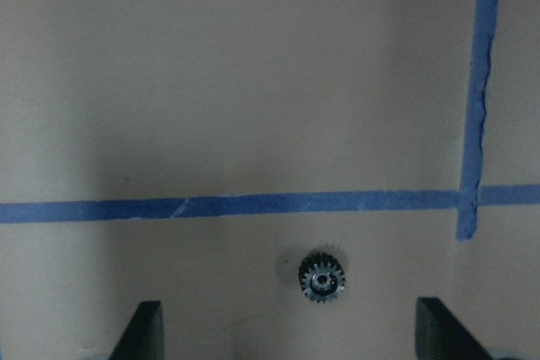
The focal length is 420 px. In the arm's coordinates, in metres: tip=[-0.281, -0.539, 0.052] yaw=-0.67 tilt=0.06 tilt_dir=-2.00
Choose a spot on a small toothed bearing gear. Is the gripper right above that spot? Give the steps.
Small toothed bearing gear: pixel (320, 274)
Going straight down, the gripper lands at: (278, 258)
Offset right in the image ≈ 0.020 m
Offset up in the image ≈ -0.006 m
Image right, in the arm's axes = (cos(yaw), sin(yaw)) = (cos(-0.67), sin(-0.67)) = (0.784, -0.621)
Image up, in the arm's axes = (-sin(yaw), cos(yaw)) = (0.621, 0.784)
Move = offset right · image right + offset up · image up = 0.020 · (0.784, -0.621) + (-0.006) · (0.621, 0.784) = (0.012, -0.017) m
Target = tip + move = (-0.281, -0.539) + (0.012, -0.017) = (-0.269, -0.556) m
Distance to move = √(0.012² + (-0.017)²) = 0.021 m
Lined up (within 0.02 m)? 0.021 ≥ 0.02, so no
